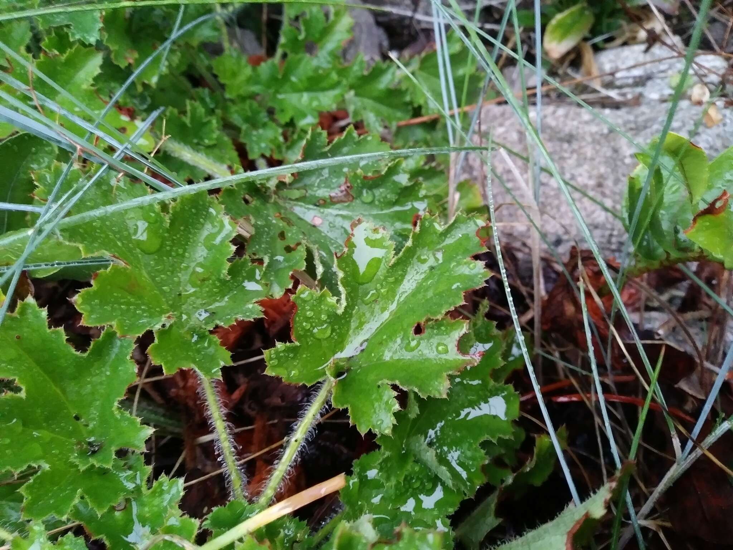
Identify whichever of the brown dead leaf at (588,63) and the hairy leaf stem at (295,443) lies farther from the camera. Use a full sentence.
Of the brown dead leaf at (588,63) and the hairy leaf stem at (295,443), the one with the larger depth is the brown dead leaf.
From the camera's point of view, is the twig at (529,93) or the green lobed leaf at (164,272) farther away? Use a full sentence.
Of the green lobed leaf at (164,272) and the twig at (529,93), the one sitting further away is the twig.
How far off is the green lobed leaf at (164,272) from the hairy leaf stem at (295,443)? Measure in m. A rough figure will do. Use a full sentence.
The segment joining the hairy leaf stem at (295,443) and the green lobed leaf at (164,272) has a length of 0.05 metres.
